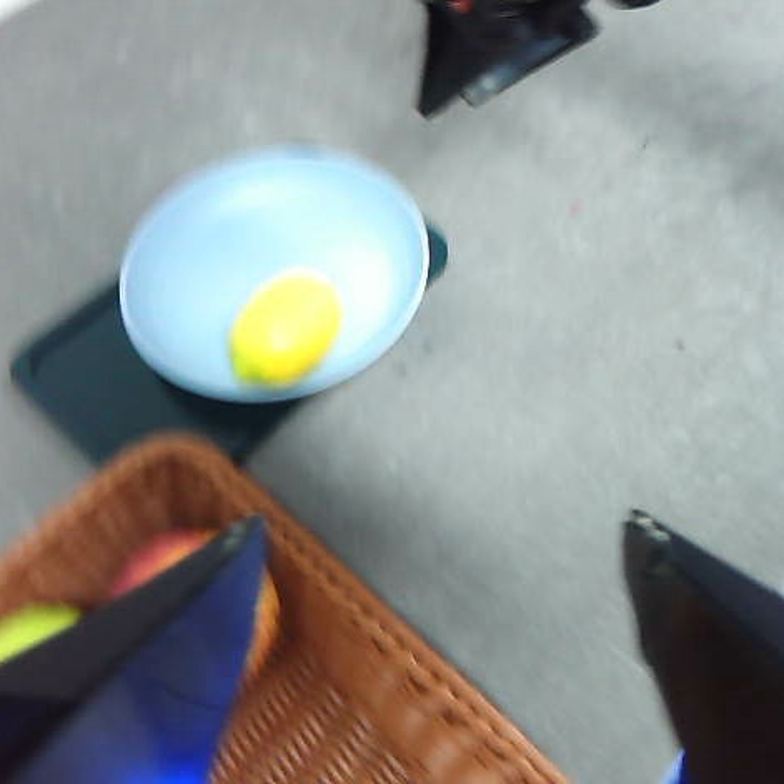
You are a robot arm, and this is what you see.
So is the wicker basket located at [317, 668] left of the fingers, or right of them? The answer is left.
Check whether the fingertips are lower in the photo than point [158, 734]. No.
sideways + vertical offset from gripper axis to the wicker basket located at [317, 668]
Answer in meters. Shift 0.066 meters left and 0.200 meters down.
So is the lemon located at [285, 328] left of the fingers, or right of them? The answer is left.
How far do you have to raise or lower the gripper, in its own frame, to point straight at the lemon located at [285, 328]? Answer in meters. Shift 0.056 meters down.
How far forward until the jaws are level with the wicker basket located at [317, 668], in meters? 0.198 meters in the pointing direction.
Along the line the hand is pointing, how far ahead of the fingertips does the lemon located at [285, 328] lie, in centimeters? About 32.4 centimeters, forward only.
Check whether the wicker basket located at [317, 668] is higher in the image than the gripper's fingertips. No.
